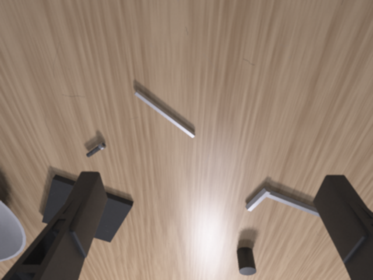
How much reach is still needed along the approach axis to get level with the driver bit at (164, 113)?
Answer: 7.2cm
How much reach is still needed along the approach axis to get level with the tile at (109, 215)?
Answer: 7.1cm
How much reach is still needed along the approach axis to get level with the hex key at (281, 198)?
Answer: 6.7cm
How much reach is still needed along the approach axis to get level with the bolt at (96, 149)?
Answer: 7.3cm
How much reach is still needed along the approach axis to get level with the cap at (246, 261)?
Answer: 5.6cm
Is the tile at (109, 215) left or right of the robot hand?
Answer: left
